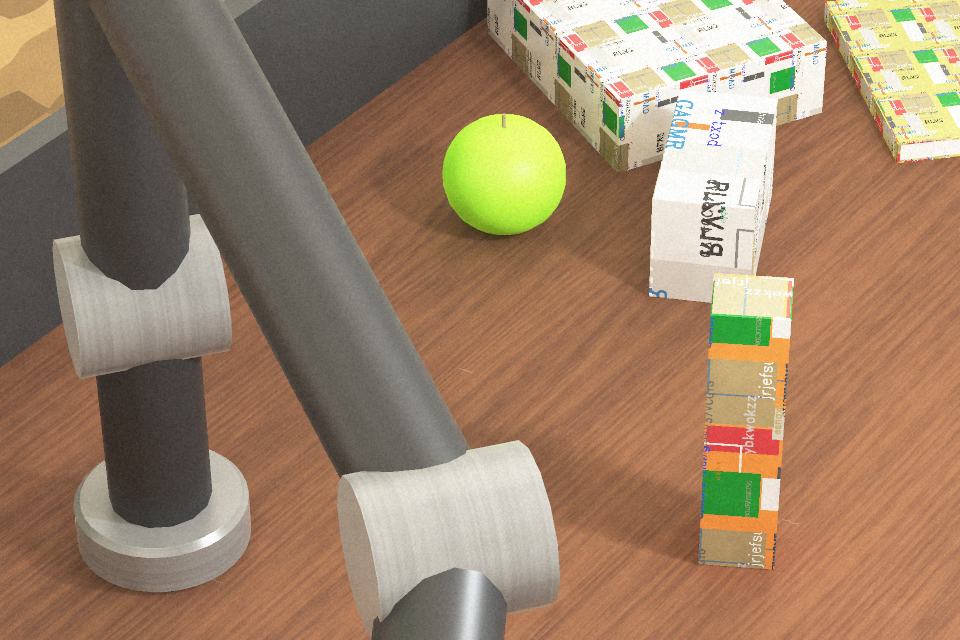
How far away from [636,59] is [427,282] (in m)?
0.235

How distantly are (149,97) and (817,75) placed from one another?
2.519 feet

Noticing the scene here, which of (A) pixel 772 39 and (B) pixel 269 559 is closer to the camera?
(B) pixel 269 559

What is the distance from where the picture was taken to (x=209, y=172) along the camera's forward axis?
1.485m

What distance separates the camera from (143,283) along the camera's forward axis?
5.517 feet

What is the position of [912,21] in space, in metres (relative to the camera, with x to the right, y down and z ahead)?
(0.319, -0.220, 2.253)

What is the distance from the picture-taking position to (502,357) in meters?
1.969

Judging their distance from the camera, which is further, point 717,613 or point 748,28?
point 748,28

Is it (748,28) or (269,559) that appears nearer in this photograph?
(269,559)

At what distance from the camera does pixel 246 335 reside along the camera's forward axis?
199.0 centimetres

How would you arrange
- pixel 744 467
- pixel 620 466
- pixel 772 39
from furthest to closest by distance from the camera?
pixel 772 39 > pixel 620 466 > pixel 744 467

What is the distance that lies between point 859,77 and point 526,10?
24.6 cm

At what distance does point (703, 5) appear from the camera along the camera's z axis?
7.176 ft

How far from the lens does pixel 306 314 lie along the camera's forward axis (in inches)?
56.96

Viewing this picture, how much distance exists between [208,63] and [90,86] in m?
0.128

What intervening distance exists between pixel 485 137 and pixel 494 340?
14.4cm

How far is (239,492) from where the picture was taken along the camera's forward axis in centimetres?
181.4

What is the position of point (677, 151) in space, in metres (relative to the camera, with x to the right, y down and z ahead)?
(0.130, -0.111, 2.010)

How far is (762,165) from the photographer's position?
1.997 metres

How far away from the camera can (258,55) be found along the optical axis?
2.070 meters

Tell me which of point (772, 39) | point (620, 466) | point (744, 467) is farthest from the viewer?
point (772, 39)

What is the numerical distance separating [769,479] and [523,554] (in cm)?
39.6

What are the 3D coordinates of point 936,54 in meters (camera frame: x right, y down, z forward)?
(0.331, -0.193, 2.218)
